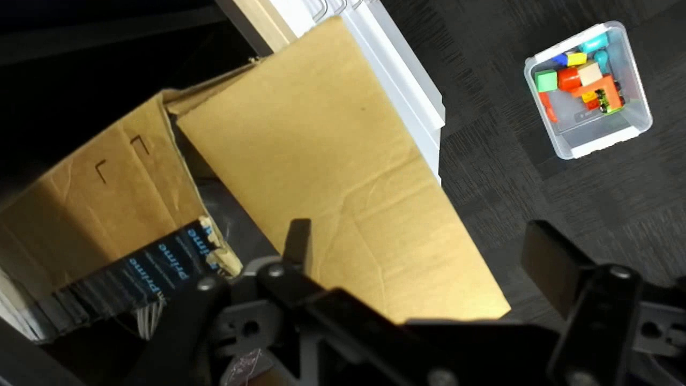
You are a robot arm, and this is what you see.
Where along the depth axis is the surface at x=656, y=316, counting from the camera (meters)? I'd estimate 0.112 m.
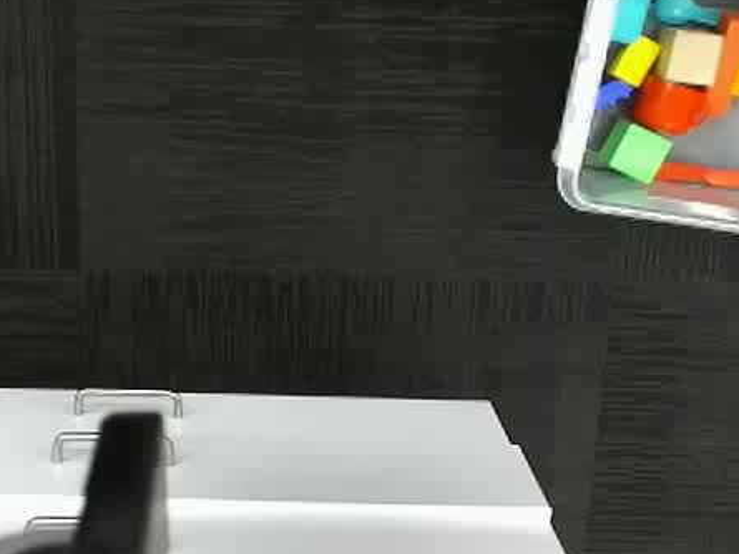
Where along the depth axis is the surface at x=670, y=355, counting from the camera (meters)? I'd estimate 1.457 m.
